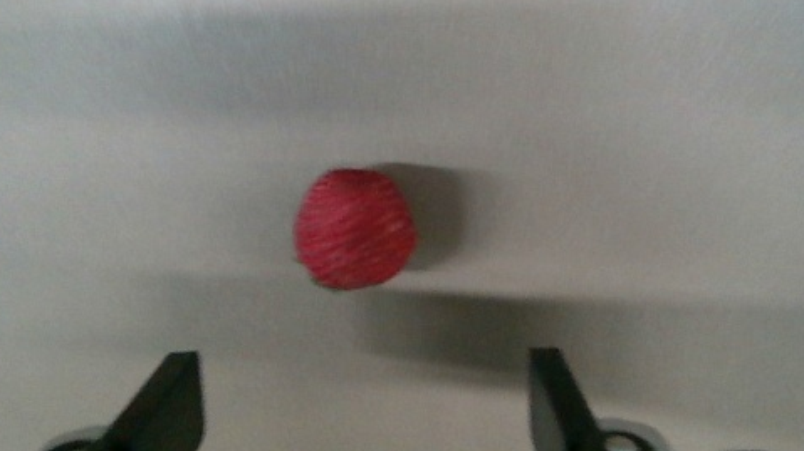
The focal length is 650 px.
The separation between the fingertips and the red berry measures 3.6 cm.
